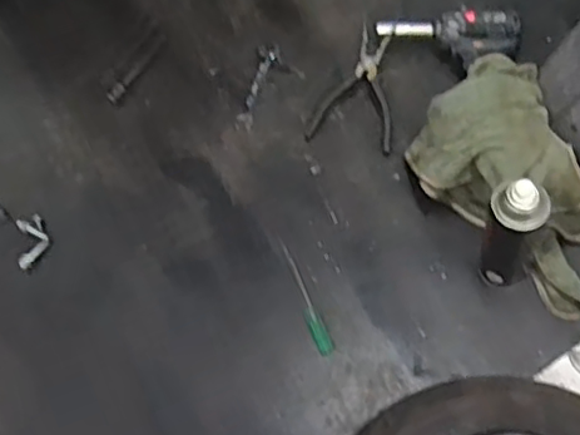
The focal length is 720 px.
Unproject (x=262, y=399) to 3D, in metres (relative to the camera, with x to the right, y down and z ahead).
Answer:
(-0.026, 0.199, 0.801)

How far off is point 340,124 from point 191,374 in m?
0.37

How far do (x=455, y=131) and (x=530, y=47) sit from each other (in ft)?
0.86

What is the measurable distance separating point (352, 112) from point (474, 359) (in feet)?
1.19

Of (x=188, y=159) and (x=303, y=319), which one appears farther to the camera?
(x=188, y=159)

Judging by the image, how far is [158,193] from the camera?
927 mm

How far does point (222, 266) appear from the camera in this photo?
2.852ft

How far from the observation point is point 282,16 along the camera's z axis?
1052 millimetres

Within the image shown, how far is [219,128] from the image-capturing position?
3.181ft

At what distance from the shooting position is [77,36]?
3.445ft

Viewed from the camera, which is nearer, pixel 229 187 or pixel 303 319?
pixel 303 319

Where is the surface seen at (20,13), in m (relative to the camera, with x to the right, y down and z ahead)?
(-0.376, -0.291, 1.079)

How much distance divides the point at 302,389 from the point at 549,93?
467 mm

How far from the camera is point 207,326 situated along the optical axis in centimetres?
83.9

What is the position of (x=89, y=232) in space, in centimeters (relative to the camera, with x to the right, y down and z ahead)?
(-23.8, 1.8, 91.0)

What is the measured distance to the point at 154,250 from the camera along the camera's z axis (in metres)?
0.89

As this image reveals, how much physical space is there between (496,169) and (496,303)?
15.6cm

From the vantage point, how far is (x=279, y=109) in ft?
3.20

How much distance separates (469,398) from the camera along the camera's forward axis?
68.9 cm

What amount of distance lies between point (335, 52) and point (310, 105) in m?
0.10
